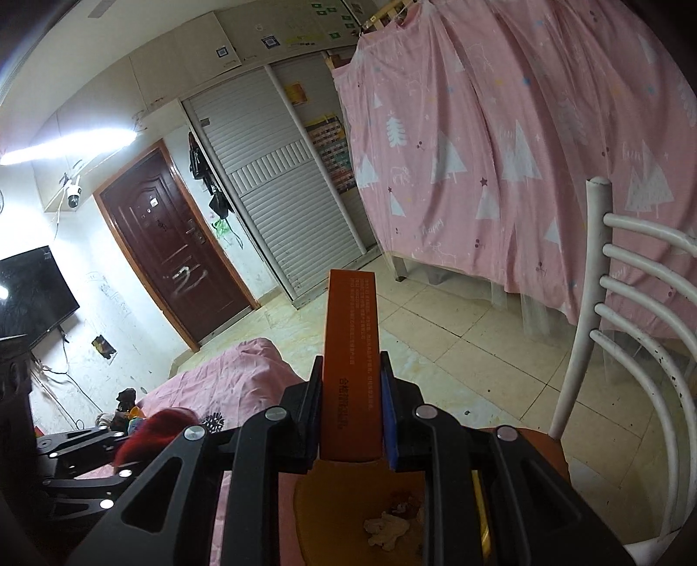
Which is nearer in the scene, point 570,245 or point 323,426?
point 323,426

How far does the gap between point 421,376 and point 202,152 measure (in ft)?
6.672

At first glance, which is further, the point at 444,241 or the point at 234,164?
the point at 234,164

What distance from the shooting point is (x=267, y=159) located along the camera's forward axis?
1.770 metres

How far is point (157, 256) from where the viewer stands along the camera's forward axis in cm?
210.9

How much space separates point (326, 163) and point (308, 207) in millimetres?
418

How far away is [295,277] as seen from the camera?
2.151 m

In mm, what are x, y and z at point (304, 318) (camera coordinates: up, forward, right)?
(-167, 2048, -353)

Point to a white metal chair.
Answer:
(632, 331)

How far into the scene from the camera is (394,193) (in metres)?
1.378

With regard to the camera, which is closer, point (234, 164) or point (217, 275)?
point (234, 164)

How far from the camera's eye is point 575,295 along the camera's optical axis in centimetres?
67.7

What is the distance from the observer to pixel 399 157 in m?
1.212

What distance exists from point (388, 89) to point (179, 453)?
145.6 centimetres

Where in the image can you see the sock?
(153,429)

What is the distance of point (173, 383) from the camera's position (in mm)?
390

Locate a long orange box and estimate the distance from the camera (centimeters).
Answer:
[352, 348], 11.1 centimeters

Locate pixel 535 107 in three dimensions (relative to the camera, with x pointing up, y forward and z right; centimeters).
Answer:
(58.9, 51.6, 57.5)

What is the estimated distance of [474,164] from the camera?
2.924ft

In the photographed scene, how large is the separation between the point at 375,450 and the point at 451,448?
0.110 feet
